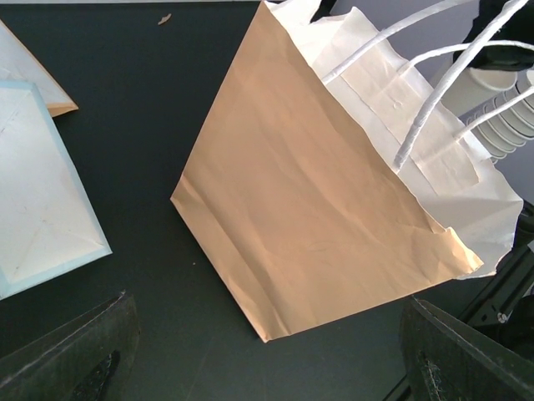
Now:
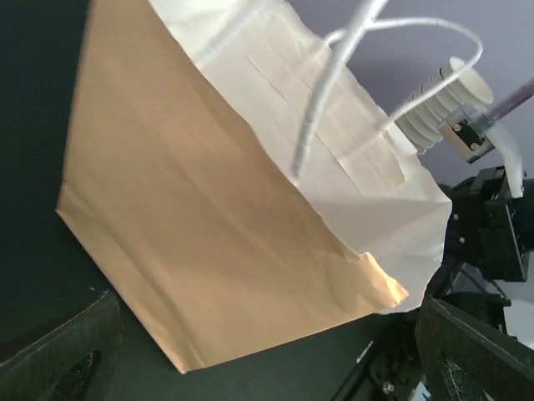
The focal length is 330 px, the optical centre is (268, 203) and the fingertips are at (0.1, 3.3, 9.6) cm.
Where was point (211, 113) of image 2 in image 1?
[329, 120]
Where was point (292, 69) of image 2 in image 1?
[379, 86]
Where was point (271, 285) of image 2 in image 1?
[362, 257]
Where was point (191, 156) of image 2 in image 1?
[306, 153]
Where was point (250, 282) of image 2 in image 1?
[343, 255]
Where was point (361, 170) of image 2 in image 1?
[437, 172]
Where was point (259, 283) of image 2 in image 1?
[350, 256]
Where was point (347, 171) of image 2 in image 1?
[424, 173]
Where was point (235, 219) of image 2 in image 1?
[337, 202]
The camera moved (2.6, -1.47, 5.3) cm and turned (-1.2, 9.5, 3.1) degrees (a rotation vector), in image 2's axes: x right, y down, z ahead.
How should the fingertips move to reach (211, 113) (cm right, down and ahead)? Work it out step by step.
Match in image 1: (329, 120)
Lens distortion: small
With the camera's turn undone = (329, 120) rotated by (1.2, -9.5, -3.1) degrees = (269, 112)
Shift in x = 269 − 211 = 58 px
Pixels from centre = 269 − 268 = 1 px
Depth = (focal length × move right − pixels from centre × move ahead) / shift = (330 × 2.6 − 1 × 5.3) / 58 = (858 − 5.3) / 58 = 852.7 / 58 = 14.7 cm
Right of the camera = (x − centre x) × depth / focal length = (211 − 268) × 14.7 / 330 = -2.5 cm
Down from the camera = (y − centre y) × depth / focal length = (113 − 203) × 14.7 / 330 = -4.0 cm
Offset = (right, down, depth) − fingertips = (-2.5, -4.0, 14.7) − (0.1, 3.3, 9.6) = (-2.6, -7.3, 5.1) cm
Is that point where the fingertips would close? no
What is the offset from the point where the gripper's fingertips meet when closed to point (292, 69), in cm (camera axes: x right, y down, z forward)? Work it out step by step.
Match in image 1: (379, 86)
Lens distortion: small
With the camera's turn undone = (379, 86) rotated by (1.2, -9.5, -3.1) degrees = (315, 79)
Shift in x = 315 − 292 = 23 px
Pixels from centre = 315 − 268 = 47 px
Depth = (focal length × move right − pixels from centre × move ahead) / shift = (330 × 2.6 − 47 × 5.3) / 23 = (858 − 249.1) / 23 = 608.9 / 23 = 26.5 cm
Right of the camera = (x − centre x) × depth / focal length = (292 − 268) × 26.5 / 330 = 1.9 cm
Down from the camera = (y − centre y) × depth / focal length = (69 − 203) × 26.5 / 330 = -10.8 cm
Offset = (right, down, depth) − fingertips = (1.9, -10.8, 26.5) − (0.1, 3.3, 9.6) = (1.8, -14.1, 16.9) cm
Is that point where the fingertips would close? no
